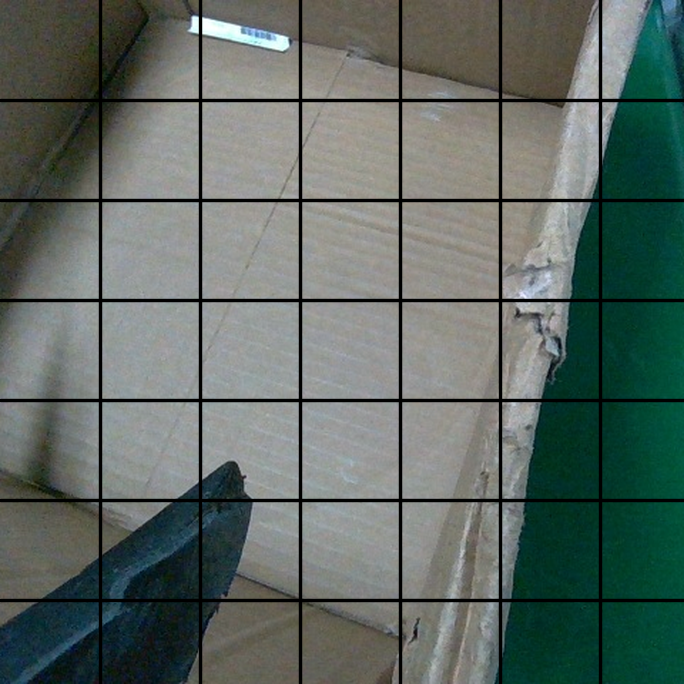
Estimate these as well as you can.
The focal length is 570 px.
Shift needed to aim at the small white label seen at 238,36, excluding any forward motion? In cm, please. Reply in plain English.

Shift it 13.6 cm left and 6.6 cm up.

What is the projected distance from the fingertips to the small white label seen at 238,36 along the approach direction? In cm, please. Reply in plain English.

33.6 cm along the approach axis.

